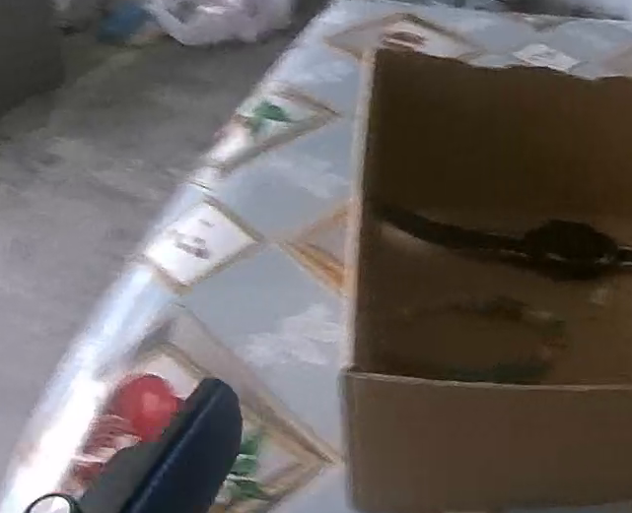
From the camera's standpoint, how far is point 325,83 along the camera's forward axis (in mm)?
520

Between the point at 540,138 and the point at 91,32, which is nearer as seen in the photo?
the point at 540,138

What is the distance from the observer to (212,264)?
0.369 m

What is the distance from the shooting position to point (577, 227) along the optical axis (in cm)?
35.9

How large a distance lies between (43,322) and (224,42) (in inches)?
38.17

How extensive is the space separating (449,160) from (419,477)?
21.1cm

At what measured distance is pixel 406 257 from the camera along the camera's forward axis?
364 millimetres

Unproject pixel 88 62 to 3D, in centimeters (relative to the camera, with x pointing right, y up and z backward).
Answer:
(-65.9, 51.2, -154.9)

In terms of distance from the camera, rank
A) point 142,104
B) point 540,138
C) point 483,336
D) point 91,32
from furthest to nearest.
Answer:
point 91,32 → point 142,104 → point 540,138 → point 483,336

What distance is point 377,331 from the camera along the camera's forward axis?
324 millimetres

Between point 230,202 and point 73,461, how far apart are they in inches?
7.90

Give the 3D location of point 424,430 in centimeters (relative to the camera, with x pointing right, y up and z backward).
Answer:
(3.4, -5.9, -19.5)

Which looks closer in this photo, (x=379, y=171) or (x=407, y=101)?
(x=407, y=101)

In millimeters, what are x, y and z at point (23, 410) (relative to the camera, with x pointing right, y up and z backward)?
(-466, -233, -843)

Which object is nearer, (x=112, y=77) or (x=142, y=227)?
(x=142, y=227)

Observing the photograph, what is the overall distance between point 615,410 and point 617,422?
0.035 feet

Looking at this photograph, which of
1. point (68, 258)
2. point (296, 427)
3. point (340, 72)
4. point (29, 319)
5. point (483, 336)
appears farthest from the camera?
point (68, 258)

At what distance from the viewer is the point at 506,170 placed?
1.210 feet

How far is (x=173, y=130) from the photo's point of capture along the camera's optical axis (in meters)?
1.315

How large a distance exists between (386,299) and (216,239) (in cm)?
11.7

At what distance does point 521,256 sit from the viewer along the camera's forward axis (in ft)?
1.185

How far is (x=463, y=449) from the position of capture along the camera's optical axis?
0.203 meters

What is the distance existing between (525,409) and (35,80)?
1551 millimetres
